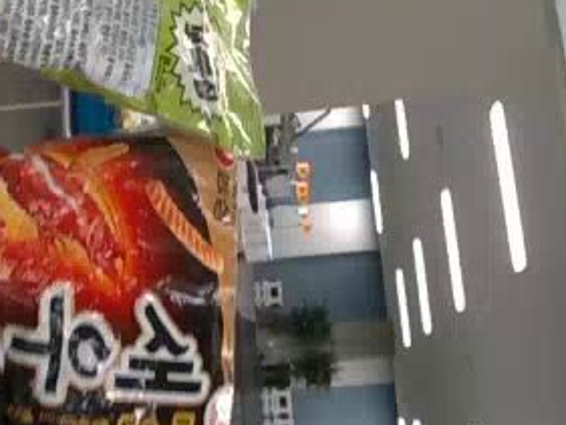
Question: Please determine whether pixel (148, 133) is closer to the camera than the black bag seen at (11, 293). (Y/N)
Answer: N

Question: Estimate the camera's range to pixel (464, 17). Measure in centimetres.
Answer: 183.1 centimetres

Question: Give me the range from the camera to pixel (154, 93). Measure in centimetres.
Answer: 34.1 centimetres

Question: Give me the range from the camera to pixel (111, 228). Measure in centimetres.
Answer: 31.5 centimetres

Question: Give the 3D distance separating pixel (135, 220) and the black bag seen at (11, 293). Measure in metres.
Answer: 0.058 metres

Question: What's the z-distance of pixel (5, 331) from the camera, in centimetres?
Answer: 29.1 centimetres

